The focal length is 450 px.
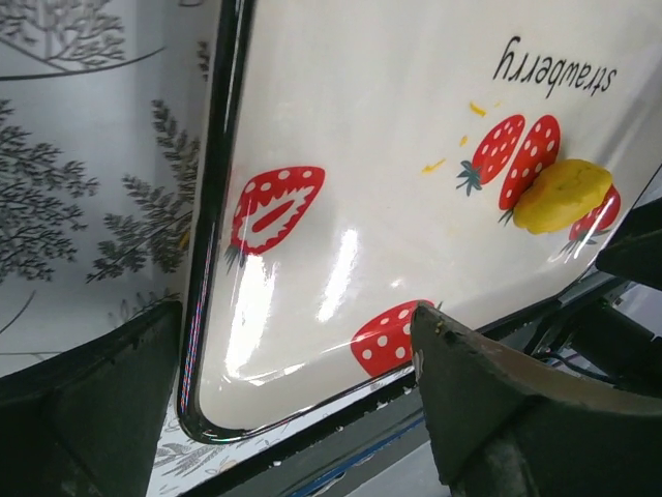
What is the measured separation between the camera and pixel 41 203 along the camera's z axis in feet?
0.331

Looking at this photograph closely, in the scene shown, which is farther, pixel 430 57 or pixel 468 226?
pixel 468 226

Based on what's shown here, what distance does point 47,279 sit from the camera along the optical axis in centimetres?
11.2

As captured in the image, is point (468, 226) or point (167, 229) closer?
point (167, 229)

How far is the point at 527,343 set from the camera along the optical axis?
458 millimetres

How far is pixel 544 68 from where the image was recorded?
197 mm

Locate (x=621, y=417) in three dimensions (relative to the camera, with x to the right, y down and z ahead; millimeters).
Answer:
(32, 19, 52)

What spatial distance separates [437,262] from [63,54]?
18.9 cm

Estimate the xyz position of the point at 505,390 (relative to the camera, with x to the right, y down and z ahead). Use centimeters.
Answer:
(3.0, 2.5, 7.9)

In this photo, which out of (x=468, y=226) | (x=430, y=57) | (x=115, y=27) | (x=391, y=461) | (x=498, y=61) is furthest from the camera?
(x=391, y=461)

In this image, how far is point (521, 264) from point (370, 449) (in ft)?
0.596

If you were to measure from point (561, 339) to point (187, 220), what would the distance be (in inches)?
18.98

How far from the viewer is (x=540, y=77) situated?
0.655ft

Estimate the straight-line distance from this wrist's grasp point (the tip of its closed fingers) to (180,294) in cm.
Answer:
3.7

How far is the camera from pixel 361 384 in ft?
0.843

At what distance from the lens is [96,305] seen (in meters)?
0.126

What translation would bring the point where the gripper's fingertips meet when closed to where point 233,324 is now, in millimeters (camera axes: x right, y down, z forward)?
(-23, 8, 14)

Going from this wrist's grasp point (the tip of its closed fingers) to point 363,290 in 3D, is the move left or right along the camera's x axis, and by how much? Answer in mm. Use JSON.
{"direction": "right", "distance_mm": 28}

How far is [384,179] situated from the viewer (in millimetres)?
170

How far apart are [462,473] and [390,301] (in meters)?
0.131

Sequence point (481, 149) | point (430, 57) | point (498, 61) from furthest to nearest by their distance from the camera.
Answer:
1. point (481, 149)
2. point (498, 61)
3. point (430, 57)

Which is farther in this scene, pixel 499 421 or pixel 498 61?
pixel 498 61

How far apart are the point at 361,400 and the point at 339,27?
238mm

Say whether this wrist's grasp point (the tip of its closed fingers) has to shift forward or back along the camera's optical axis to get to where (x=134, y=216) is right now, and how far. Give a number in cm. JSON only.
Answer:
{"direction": "back", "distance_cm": 3.0}

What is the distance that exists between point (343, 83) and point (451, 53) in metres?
0.047

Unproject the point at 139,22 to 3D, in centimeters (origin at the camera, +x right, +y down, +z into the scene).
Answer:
(-4.2, -4.9, 9.3)

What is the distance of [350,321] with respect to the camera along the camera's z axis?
8.36 inches
